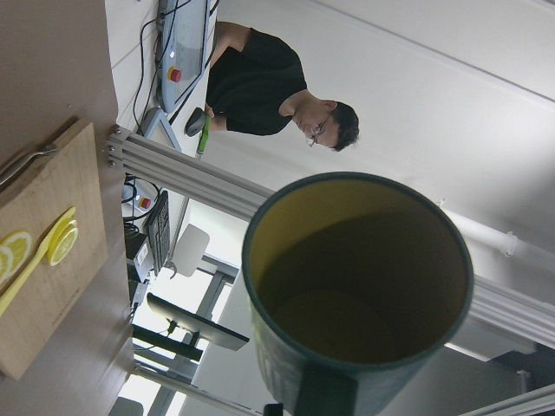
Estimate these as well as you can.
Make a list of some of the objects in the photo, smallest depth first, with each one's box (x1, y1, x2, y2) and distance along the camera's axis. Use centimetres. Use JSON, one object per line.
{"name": "metal fork", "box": [0, 144, 58, 186], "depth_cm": 40.8}
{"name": "lemon slice", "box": [0, 245, 13, 284], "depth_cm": 42.3}
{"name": "lemon slice", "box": [0, 231, 33, 276], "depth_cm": 44.4}
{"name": "yellow knife", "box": [0, 206, 75, 316], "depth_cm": 46.1}
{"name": "wooden cutting board", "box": [0, 120, 108, 380], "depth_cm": 46.4}
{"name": "lemon slice", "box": [47, 225, 78, 266], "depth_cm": 52.1}
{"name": "red emergency stop button", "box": [169, 68, 182, 82], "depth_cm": 91.0}
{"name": "black computer monitor", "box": [155, 0, 210, 114], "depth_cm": 94.9}
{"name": "red emergency stop button", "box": [139, 197, 152, 209], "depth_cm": 107.4}
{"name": "black computer monitor", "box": [147, 293, 249, 351], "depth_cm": 119.4}
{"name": "black computer mouse", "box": [185, 107, 206, 137], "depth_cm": 133.5}
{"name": "black keyboard", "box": [144, 191, 170, 276], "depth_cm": 133.8}

